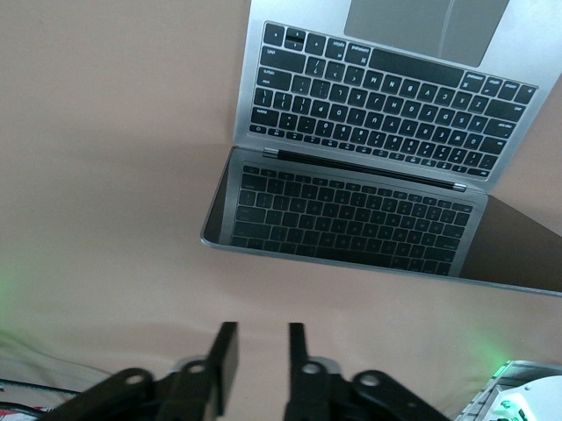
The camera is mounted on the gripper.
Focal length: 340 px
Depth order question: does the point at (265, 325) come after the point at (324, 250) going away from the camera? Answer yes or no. Yes
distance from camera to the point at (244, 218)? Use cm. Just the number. 20.7
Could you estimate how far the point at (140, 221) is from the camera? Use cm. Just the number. 39.7
